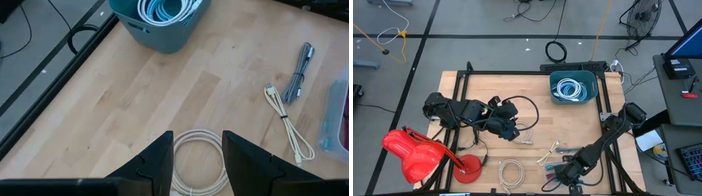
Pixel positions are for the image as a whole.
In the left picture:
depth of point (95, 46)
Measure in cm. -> 54.9
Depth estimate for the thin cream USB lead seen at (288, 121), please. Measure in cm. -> 40.0
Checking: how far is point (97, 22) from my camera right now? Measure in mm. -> 1818
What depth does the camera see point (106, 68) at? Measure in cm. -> 51.9
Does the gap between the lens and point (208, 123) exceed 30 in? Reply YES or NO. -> NO
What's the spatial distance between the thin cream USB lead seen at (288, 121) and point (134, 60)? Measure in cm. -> 39.7
